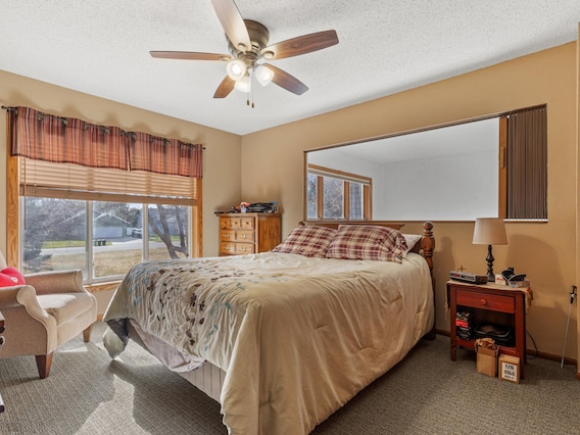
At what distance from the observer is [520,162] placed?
8.81 feet

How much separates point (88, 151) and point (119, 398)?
2.61 metres

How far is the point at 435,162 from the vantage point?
10.4ft

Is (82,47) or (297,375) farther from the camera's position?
(82,47)

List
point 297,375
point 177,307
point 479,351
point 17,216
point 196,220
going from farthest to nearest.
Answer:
point 196,220 > point 17,216 > point 479,351 > point 177,307 > point 297,375

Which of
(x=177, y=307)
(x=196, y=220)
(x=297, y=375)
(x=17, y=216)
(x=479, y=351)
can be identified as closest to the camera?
(x=297, y=375)

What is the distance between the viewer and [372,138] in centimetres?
356

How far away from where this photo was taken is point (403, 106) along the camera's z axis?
11.0ft

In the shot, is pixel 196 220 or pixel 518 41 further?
pixel 196 220

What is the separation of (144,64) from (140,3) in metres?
0.87

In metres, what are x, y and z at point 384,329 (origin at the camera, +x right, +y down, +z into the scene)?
(0.63, 0.75, 2.14)

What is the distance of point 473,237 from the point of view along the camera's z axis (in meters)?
2.76

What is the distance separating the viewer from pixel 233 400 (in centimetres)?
131

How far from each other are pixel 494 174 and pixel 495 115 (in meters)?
0.51

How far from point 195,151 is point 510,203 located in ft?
12.1

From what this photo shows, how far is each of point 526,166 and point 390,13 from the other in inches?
66.6

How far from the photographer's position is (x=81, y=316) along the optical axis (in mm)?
2615

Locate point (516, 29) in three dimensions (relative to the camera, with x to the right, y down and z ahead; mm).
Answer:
(1625, -1354, 2287)

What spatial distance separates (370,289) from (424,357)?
1037 mm

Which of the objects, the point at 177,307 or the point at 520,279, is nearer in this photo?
the point at 177,307

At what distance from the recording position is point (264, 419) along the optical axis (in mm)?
1409

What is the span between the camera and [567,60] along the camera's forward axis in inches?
97.4

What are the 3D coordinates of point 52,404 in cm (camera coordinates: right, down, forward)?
(-142, 112, 191)
